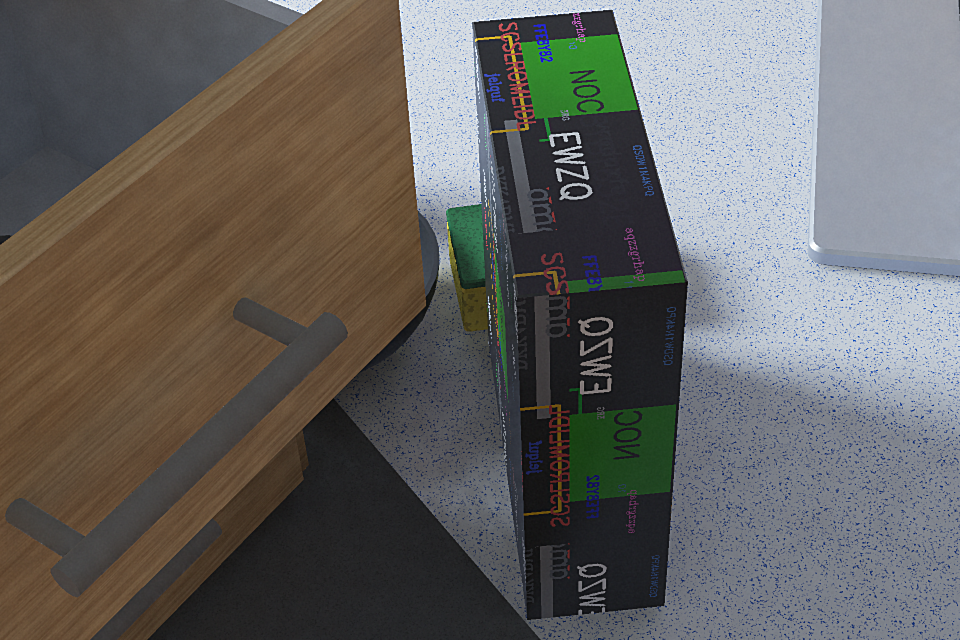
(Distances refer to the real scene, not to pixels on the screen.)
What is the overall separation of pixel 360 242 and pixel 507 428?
0.199 meters

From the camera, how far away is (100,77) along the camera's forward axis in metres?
0.626

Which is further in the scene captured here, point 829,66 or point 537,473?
point 829,66

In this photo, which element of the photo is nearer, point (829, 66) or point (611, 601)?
point (611, 601)

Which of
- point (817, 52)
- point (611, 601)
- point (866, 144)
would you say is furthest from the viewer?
point (817, 52)

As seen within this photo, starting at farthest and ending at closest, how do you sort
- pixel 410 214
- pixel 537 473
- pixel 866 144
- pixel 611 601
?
pixel 866 144
pixel 611 601
pixel 537 473
pixel 410 214

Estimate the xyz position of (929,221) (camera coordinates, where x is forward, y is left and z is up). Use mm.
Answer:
(875, -249, 55)

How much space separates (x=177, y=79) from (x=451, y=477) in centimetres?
26.5

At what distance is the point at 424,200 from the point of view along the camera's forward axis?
92.3 cm

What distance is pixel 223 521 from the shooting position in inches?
28.02

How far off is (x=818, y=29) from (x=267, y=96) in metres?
0.620

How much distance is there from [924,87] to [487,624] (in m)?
0.461

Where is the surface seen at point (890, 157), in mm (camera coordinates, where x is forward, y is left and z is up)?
(915, -238, 94)

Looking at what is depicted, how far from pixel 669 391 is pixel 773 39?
1.561 feet

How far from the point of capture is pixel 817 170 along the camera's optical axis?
35.81 inches

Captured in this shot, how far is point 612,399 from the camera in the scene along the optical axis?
0.613 m

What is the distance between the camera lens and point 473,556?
73.9cm

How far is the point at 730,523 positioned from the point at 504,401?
0.124 m

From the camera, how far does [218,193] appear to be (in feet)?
1.541

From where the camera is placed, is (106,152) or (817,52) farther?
(817,52)

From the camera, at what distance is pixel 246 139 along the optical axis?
47.1 centimetres

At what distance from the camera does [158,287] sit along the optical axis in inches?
18.23

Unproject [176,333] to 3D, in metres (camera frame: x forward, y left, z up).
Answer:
(0.479, 0.092, -0.004)
